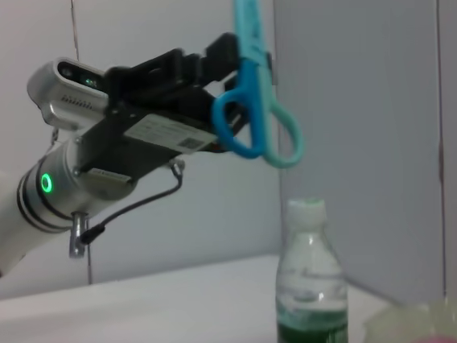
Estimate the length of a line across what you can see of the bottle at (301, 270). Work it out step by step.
Real size ≈ 5.3 cm
Edge pixels: (277, 270), (342, 270)
Apparent size = 342 - 277 = 65 px
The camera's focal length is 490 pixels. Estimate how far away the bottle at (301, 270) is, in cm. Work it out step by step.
Distance = focal length · real size / apparent size = 490 · 5.3 / 65 = 40.0 cm
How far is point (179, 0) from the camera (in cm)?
85.5
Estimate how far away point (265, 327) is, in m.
0.597
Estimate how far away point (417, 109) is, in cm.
60.7
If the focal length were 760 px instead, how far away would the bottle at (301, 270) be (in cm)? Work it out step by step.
Distance = focal length · real size / apparent size = 760 · 5.3 / 65 = 62.0 cm
